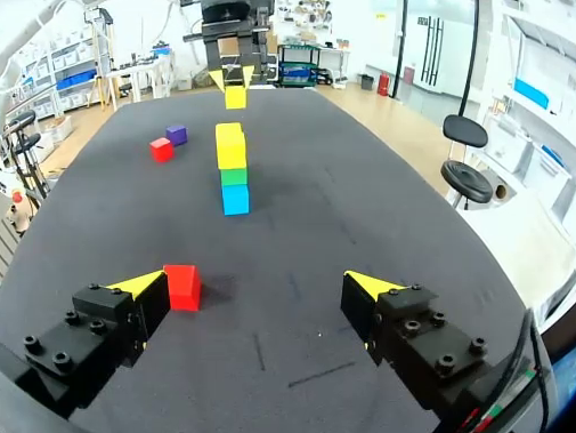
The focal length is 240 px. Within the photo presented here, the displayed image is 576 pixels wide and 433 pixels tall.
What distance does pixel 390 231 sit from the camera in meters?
0.29

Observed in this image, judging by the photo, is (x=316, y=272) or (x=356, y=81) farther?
(x=356, y=81)

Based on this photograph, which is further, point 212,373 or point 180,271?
point 180,271

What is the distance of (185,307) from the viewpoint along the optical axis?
0.19 meters

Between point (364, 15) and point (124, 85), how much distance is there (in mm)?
4832

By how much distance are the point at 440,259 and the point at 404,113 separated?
388.4 cm

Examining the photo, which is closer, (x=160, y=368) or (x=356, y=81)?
(x=160, y=368)

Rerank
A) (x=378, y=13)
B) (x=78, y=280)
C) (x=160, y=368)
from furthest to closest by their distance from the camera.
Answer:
(x=378, y=13) > (x=78, y=280) > (x=160, y=368)

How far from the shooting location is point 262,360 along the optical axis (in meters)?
0.17

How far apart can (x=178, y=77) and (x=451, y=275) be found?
4.44 meters

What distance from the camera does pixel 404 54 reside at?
346.6 centimetres

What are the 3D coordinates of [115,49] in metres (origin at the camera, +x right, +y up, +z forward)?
(-2.910, 2.805, 2.575)

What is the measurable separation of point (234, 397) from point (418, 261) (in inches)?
9.34

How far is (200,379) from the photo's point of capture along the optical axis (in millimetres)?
148

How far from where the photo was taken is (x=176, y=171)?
0.34 meters

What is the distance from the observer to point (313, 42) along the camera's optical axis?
372.4 cm

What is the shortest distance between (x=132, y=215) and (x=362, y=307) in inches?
11.48

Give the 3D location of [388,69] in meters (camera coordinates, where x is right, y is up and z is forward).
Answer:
(2.162, 2.929, 3.974)

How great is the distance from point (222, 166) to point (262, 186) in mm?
93

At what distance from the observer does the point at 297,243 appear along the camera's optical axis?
26.4cm

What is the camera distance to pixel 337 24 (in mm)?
3571

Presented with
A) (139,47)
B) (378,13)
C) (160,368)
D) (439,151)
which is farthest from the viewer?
(378,13)

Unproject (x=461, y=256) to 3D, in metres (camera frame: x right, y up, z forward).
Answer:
(0.235, -0.060, 0.261)
